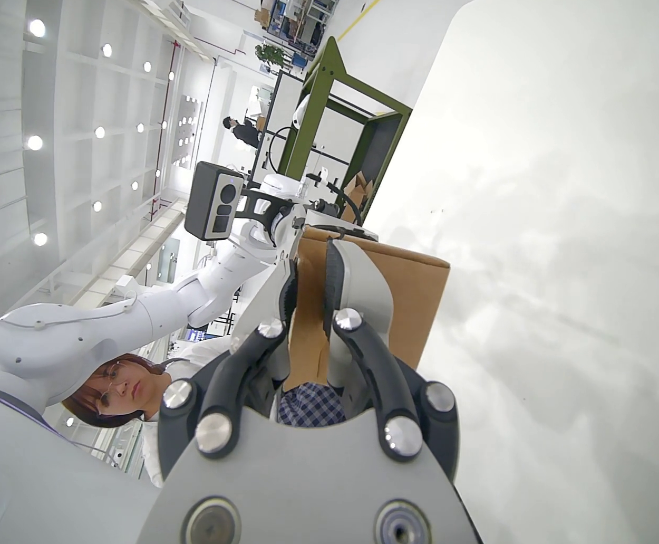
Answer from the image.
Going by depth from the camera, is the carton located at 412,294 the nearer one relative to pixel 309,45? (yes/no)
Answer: yes
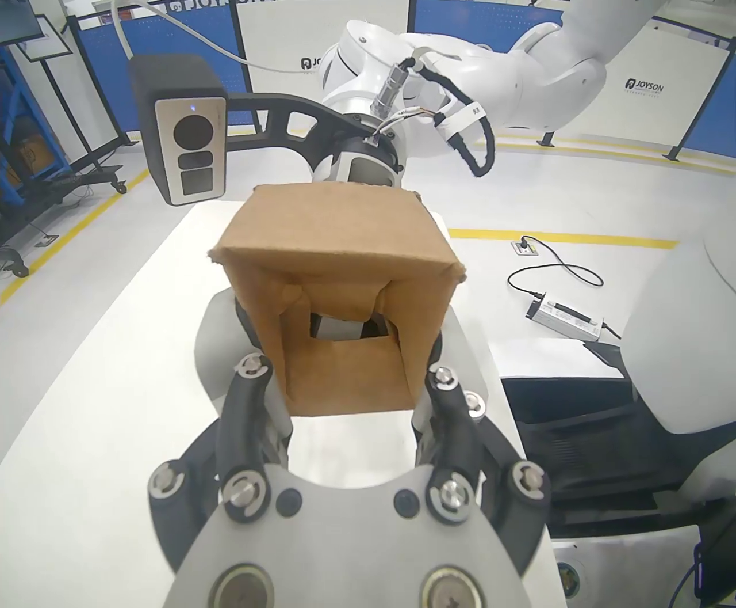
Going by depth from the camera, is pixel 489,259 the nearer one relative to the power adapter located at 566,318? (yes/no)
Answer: no
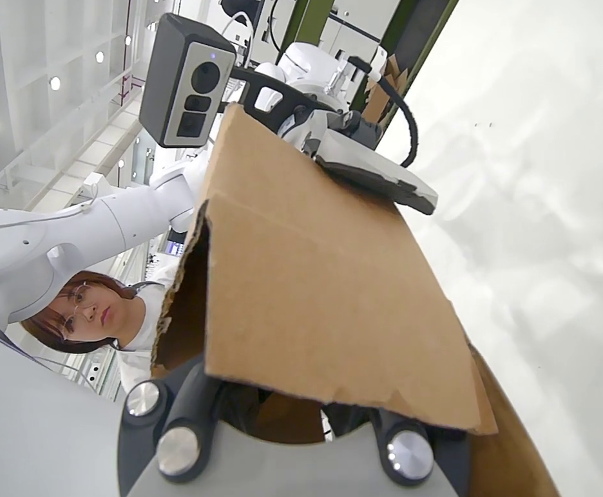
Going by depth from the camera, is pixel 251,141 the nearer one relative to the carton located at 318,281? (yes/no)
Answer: no
